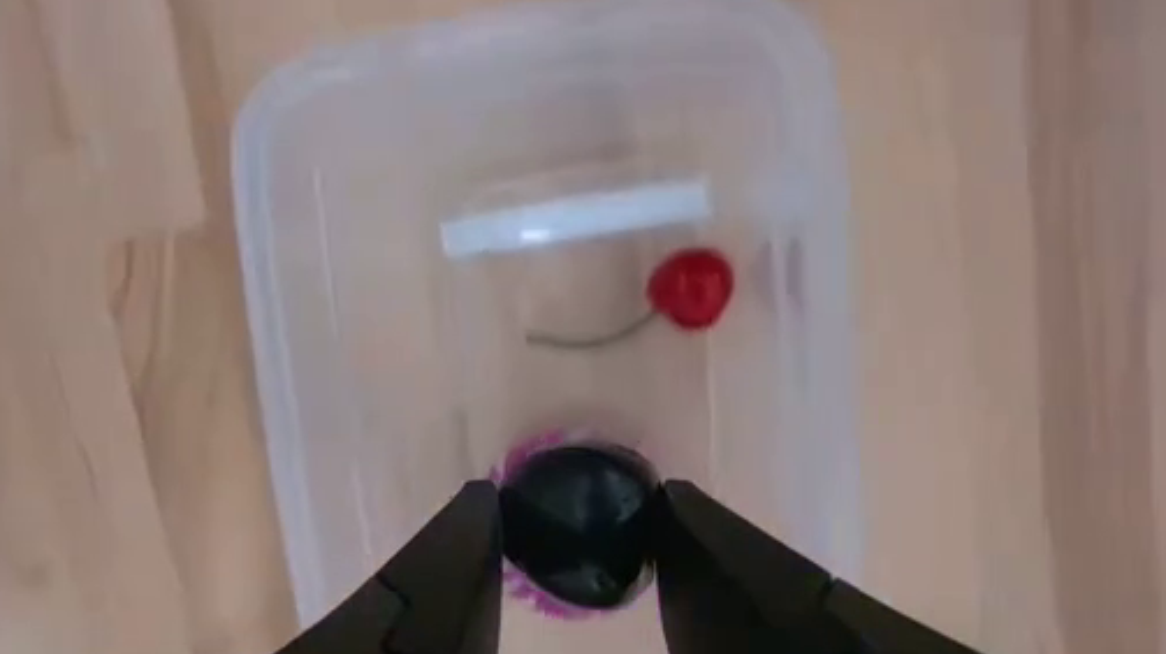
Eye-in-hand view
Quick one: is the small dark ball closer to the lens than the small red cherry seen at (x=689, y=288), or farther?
closer
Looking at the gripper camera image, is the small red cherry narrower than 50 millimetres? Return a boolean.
True
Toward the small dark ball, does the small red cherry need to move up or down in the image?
down
